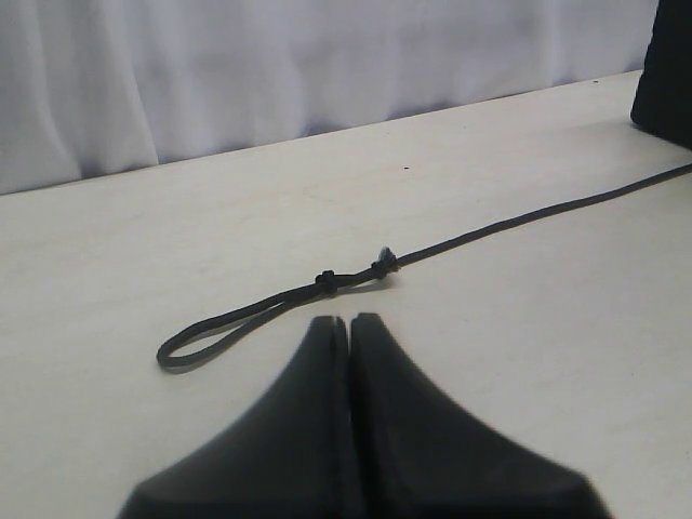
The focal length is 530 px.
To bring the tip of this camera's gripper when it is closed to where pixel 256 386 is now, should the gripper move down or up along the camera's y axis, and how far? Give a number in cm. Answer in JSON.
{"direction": "down", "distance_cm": 6.9}

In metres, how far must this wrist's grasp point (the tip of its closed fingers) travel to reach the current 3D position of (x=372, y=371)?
0.033

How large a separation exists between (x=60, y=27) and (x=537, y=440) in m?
0.576

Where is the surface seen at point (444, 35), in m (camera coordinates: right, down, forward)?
(0.141, -0.281, 0.749)

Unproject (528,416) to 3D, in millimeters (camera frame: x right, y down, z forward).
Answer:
(112, 110, 326)

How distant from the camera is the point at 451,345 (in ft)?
1.246

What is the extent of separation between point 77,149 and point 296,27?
0.976 feet

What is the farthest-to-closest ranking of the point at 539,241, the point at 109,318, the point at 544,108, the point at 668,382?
the point at 544,108
the point at 539,241
the point at 109,318
the point at 668,382

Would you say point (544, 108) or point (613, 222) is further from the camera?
point (544, 108)

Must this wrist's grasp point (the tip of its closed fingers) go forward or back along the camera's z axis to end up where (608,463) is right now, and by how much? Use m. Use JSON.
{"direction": "forward", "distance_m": 0.178}

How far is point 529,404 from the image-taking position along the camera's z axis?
33.4 cm

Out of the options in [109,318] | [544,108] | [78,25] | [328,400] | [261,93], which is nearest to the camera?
[328,400]

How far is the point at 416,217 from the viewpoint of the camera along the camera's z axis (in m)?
0.532

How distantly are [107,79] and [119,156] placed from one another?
3.58 inches

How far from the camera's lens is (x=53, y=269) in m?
0.482

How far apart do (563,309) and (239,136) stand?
458mm

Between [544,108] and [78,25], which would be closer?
[78,25]

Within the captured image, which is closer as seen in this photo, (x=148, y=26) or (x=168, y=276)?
(x=168, y=276)

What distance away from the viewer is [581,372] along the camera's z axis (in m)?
0.354

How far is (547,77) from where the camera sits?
0.856 meters

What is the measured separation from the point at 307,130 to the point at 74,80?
286 millimetres

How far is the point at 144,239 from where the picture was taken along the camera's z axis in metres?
0.519

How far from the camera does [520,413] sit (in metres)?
0.329

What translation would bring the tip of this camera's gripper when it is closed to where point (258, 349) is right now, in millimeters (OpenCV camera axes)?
(-63, 51, 266)

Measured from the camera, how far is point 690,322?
38.9 cm

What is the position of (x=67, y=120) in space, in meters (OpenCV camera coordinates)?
(-0.308, -0.128, 0.599)

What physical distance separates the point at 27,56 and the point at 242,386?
1.409 ft
